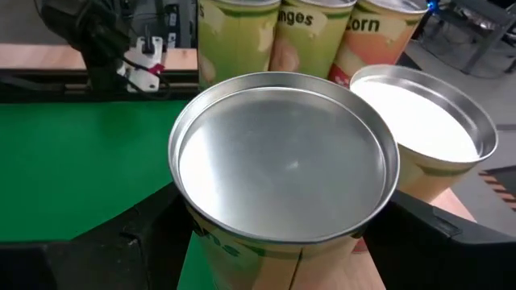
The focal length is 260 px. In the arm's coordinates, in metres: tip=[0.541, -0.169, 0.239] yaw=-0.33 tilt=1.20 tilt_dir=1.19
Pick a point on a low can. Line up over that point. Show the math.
Low can: at (237, 21)
Going straight down, the gripper lands at: (281, 187)
Offset right in the image: about -0.027 m
Offset up in the image: about 0.129 m
Image right, in the arm's axes = (cos(yaw), sin(yaw)) = (cos(-0.33), sin(-0.33)) = (0.946, -0.324)
Image up, in the arm's axes = (-sin(yaw), cos(yaw)) = (0.324, 0.946)
Move = offset right * image right + offset up * image up = -0.027 * (0.946, -0.324) + 0.129 * (0.324, 0.946) = (0.016, 0.131) m
New position = tip + move = (0.541, -0.169) + (0.016, 0.131) = (0.557, -0.038) m
Distance to move = sqrt(0.016^2 + 0.131^2) = 0.132 m
Already lined up (within 0.02 m)? 0.132 >= 0.02, so no
